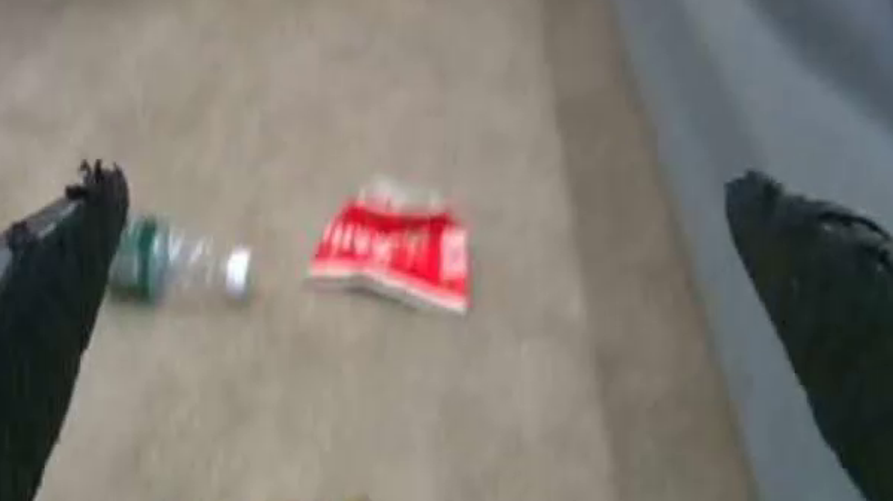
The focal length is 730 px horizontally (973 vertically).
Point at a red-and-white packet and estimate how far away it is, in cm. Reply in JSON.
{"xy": [393, 241], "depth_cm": 76.8}
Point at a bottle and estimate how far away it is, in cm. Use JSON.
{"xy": [159, 263], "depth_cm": 72.0}
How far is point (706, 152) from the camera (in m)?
0.698
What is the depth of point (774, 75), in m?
0.538
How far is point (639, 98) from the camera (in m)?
1.023
